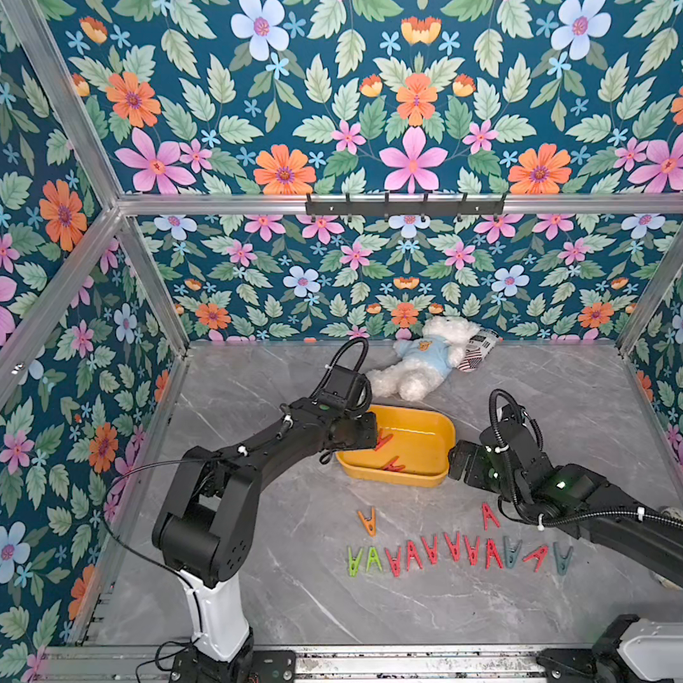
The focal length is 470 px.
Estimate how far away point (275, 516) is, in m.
0.945
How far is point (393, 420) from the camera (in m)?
1.060
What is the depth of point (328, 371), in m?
0.778
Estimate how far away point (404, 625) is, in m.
0.808
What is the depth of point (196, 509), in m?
0.516
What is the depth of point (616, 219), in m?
0.992
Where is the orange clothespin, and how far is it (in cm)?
(369, 521), 90.9 cm
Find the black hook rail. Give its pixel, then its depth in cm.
(349, 208), 94.1 cm
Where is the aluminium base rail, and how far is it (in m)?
(372, 673), 0.767 m
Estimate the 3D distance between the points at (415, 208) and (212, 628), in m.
0.804
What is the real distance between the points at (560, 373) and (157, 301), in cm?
100.9
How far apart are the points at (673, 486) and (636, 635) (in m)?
0.452
